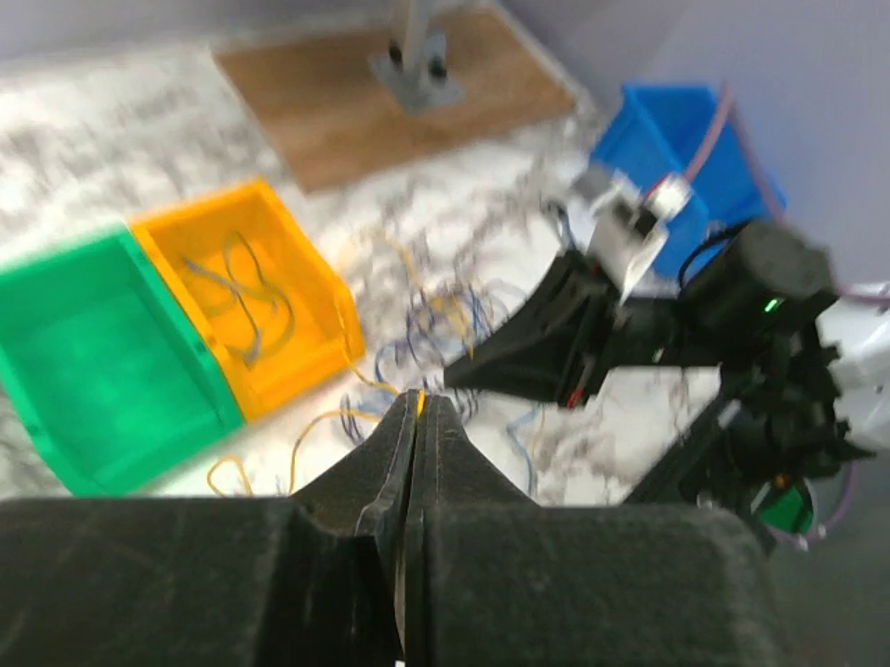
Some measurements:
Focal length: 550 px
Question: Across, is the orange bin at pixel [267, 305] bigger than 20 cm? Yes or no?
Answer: No.

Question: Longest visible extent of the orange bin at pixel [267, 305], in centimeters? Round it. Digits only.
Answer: 18

